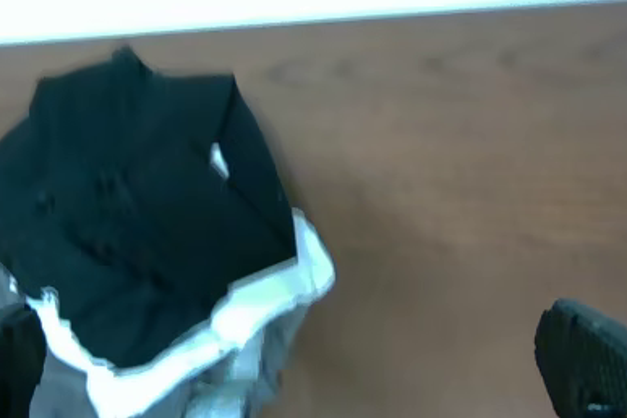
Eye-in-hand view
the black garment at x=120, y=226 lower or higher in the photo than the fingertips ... higher
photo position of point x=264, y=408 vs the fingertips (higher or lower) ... lower
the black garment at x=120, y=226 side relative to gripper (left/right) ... left
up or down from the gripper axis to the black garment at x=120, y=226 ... down
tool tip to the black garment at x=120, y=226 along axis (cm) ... 21
